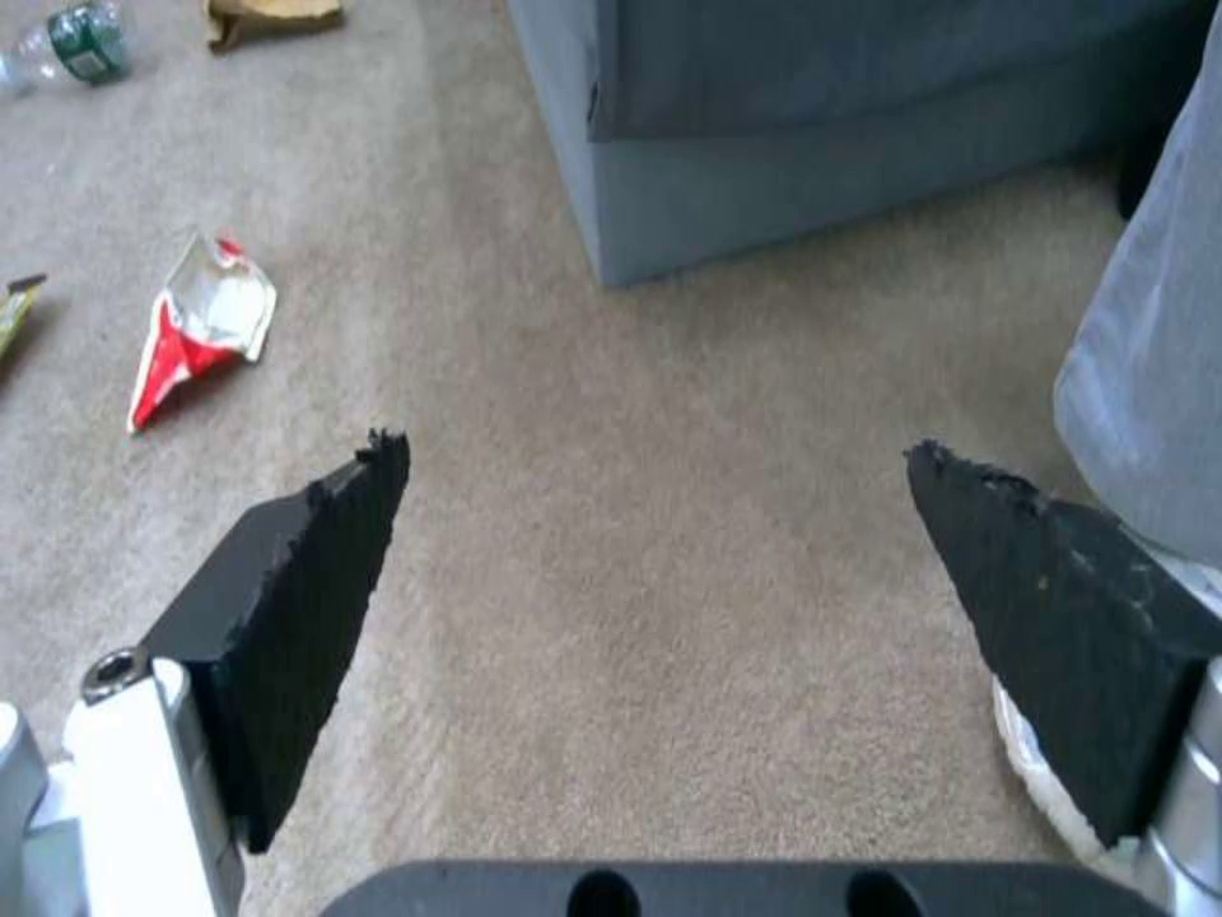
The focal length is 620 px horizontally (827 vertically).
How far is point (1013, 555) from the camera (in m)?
0.102
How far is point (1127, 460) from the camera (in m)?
0.336
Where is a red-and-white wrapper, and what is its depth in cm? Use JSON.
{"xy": [205, 324], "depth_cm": 53.3}
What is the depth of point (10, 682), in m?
0.418
